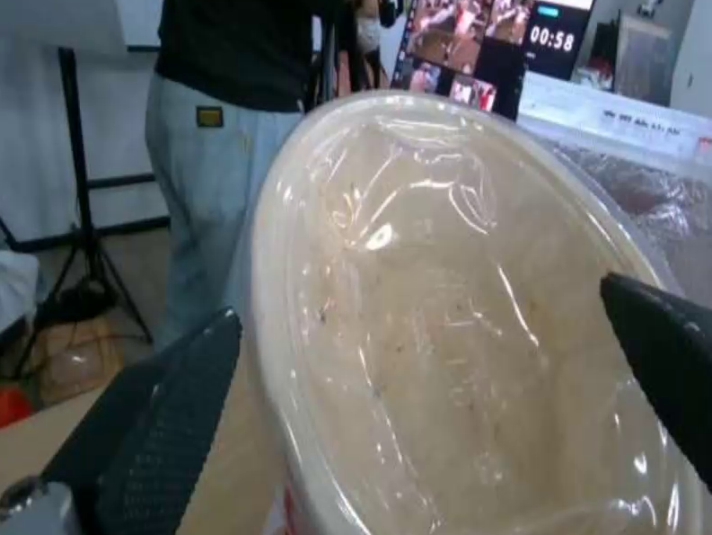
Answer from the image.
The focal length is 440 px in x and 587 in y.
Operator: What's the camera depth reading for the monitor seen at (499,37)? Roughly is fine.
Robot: Roughly 1.2 m.
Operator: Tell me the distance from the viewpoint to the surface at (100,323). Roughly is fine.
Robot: Roughly 1.8 m.
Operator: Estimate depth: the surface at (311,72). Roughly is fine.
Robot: Roughly 0.9 m.
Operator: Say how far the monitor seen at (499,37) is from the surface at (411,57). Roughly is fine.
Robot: Roughly 0.3 m.
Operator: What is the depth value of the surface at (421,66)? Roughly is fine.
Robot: Roughly 1.4 m.
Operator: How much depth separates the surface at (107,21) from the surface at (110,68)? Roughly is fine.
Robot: Roughly 1.0 m.
